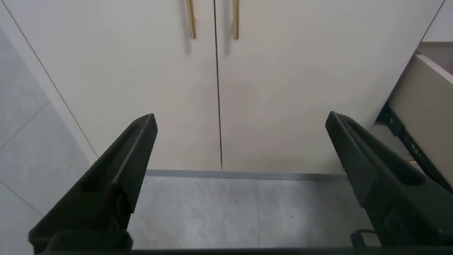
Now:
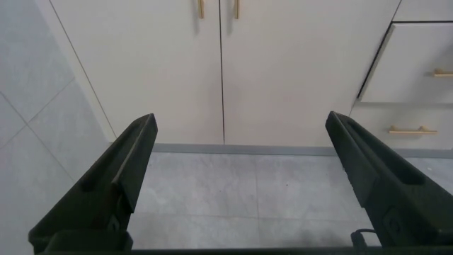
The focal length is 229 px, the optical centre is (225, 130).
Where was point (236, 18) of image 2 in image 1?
[236, 38]
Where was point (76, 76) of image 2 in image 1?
[50, 100]
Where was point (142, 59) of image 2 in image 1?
[126, 82]
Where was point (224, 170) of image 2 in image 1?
[221, 197]
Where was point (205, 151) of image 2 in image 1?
[201, 175]
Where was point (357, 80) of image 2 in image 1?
[375, 106]
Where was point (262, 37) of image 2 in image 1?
[266, 59]
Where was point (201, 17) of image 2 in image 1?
[193, 37]
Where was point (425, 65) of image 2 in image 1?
out of view
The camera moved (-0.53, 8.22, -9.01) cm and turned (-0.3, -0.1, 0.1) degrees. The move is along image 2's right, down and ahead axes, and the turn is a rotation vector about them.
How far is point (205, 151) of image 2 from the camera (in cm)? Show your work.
Same point in image 1: (201, 175)
Lens distortion: small
Without the rotation = (201, 175) rotated by (0.3, 0.1, -0.1) degrees = (202, 174)
Disparity in y = 174 − 151 = 23 px
Pixels from centre = 174 − 130 = 44 px
Depth = (focal length × move down − pixels from centre × move ahead) / disparity = (229 × 8.22 − 44 × (-9.01)) / 23 = (1882.38 − (-396.44)) / 23 = 2278.82 / 23 = 99.1 cm
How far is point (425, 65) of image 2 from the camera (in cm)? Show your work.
Same point in image 1: out of view, so can't triangulate
Depth ≈ 61.4 cm
